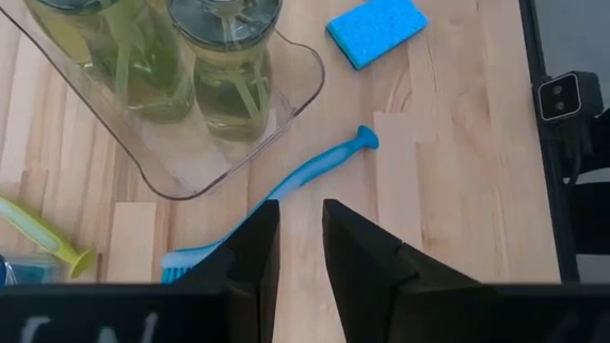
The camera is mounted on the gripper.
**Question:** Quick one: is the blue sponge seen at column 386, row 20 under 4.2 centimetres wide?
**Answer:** no

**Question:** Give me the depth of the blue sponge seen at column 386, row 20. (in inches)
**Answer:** ~15.5 inches

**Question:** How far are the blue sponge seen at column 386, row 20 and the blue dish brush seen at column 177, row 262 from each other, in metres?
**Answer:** ~0.344 metres

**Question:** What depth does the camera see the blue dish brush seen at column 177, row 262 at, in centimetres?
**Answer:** ~31.6 centimetres

